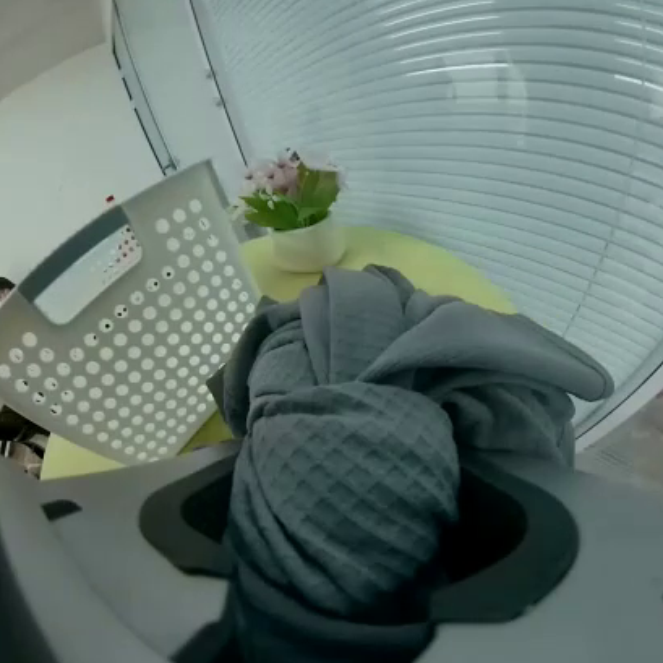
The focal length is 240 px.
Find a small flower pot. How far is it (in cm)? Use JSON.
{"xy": [300, 250], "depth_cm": 38.9}
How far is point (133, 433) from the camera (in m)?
0.166
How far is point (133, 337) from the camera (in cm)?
15.5
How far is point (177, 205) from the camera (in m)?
0.153
